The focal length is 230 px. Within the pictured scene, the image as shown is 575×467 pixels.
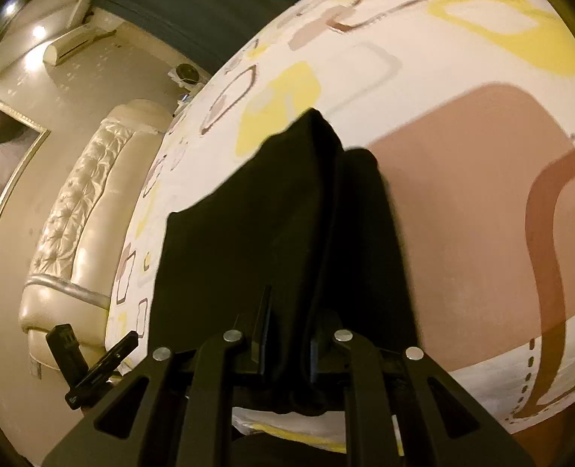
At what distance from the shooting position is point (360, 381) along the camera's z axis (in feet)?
0.175

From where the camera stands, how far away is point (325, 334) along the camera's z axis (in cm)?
8.0

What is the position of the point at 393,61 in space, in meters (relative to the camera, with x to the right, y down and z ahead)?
(0.120, -0.195, 0.188)

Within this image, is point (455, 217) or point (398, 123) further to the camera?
point (398, 123)

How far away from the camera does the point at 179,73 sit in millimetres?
1997

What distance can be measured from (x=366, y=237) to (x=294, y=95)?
0.276 metres

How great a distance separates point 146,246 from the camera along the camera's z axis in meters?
0.624

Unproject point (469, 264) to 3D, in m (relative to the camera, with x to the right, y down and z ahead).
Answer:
(0.101, 0.017, 0.098)

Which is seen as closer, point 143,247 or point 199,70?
point 143,247

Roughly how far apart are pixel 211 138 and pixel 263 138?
27.2cm

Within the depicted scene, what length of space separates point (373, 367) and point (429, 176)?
0.129 metres

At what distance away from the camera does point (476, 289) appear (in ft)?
0.299

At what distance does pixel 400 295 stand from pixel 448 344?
0.137 feet

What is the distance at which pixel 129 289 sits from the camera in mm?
638

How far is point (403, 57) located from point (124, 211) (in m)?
1.437

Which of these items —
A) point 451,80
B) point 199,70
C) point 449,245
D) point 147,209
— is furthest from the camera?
point 199,70

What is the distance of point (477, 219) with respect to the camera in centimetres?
10.2

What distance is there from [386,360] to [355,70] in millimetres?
300

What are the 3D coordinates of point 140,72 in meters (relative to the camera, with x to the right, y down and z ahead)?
(-1.769, -1.929, 1.828)

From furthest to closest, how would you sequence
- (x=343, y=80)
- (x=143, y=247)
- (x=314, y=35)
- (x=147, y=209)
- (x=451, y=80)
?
(x=147, y=209) → (x=143, y=247) → (x=314, y=35) → (x=343, y=80) → (x=451, y=80)

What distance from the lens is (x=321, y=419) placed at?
0.120 metres

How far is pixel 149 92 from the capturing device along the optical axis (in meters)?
1.869

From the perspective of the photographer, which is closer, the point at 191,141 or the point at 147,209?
the point at 191,141
